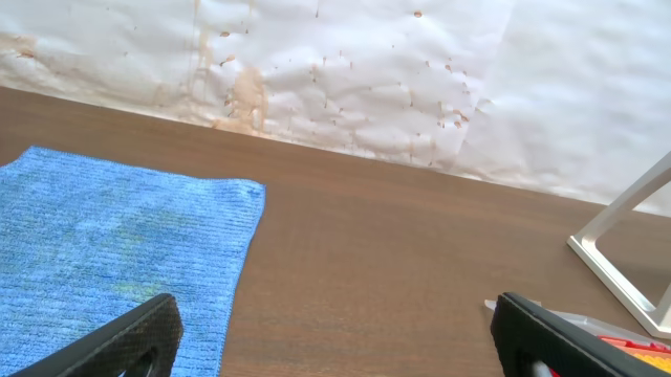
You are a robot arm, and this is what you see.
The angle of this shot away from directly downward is 61°.
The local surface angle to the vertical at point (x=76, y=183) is 90°.
